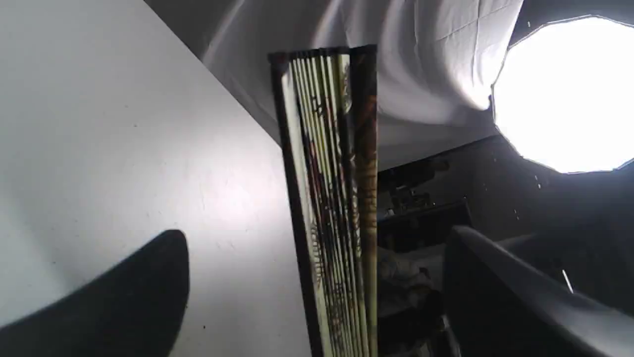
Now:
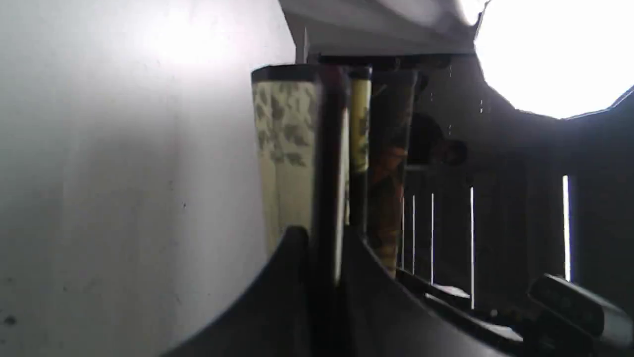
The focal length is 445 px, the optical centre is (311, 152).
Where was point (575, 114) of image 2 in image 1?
[623, 162]
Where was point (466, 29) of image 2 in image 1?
[482, 113]
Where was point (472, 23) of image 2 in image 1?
[486, 106]
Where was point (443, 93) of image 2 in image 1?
[492, 179]
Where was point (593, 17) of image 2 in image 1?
[600, 67]
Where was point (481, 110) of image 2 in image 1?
[539, 185]
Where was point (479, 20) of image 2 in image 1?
[491, 101]
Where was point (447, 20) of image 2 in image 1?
[462, 112]
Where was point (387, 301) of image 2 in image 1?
on the gripper
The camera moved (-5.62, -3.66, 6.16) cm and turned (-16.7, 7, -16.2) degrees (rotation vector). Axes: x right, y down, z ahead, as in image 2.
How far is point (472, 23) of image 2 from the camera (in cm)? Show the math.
Same point in image 1: (486, 106)
Lens distortion: small
Corrected for the turn = (486, 106) rotated by (16.7, -7, 16.2) degrees = (459, 19)
Shift in x = 459 - 472 = -13 px
Pixels from centre = 459 - 311 = 148 px
Depth = (focal length * move right - pixels from centre * move ahead) / shift = (445 * (-5.62) - 148 * 6.16) / (-13) = (-2500.9 - 911.68) / (-13) = -3412.58 / (-13) = 262.5 cm
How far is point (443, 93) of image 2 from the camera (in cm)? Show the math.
Same point in image 1: (492, 179)
Lens distortion: small
Corrected for the turn = (492, 179) rotated by (16.7, -7, 16.2) degrees = (437, 92)
Shift in x = 437 - 443 = -6 px, too small to triangulate
Depth by eye: about 569.2 cm
